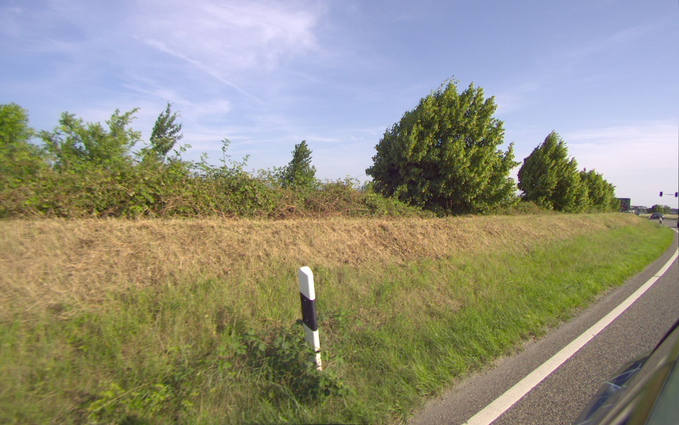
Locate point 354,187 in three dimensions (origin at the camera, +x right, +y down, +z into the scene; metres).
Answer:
(0.57, -0.59, 10.17)

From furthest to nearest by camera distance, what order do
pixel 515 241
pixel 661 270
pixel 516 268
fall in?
1. pixel 661 270
2. pixel 515 241
3. pixel 516 268

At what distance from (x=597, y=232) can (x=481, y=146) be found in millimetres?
5327

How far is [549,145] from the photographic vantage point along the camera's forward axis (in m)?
24.8

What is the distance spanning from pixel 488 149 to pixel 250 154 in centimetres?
859

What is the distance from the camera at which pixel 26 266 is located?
287cm

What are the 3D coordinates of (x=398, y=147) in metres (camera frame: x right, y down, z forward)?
(2.35, -2.18, 12.96)

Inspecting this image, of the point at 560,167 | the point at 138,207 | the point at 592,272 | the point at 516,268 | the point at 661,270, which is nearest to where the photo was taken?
the point at 138,207

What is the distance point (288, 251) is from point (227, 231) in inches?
30.9

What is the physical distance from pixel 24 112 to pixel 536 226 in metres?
18.7

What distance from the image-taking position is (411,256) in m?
5.65

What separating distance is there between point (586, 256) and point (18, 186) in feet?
39.9

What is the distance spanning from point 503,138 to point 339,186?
25.3ft

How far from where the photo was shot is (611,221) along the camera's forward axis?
17704mm

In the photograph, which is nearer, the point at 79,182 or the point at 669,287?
the point at 79,182

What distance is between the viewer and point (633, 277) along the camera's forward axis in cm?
808

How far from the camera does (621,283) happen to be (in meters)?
7.30

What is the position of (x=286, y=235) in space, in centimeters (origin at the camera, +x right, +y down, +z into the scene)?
(-66, 35, 477)

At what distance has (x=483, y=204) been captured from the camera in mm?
11996

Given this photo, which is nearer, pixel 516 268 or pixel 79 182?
pixel 79 182

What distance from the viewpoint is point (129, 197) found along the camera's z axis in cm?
569

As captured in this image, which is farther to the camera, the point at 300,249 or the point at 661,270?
the point at 661,270

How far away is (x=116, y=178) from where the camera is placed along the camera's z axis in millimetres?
5676
